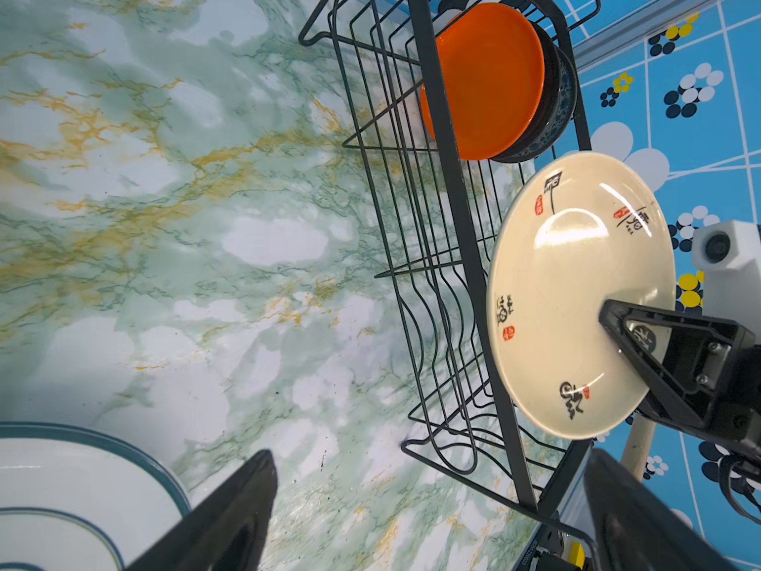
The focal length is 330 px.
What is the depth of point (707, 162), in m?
0.56
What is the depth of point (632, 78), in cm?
61.6
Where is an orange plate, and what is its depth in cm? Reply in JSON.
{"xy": [488, 48], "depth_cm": 37.7}
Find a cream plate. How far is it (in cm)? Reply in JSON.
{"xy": [584, 245], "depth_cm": 22.1}
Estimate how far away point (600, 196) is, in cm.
21.5
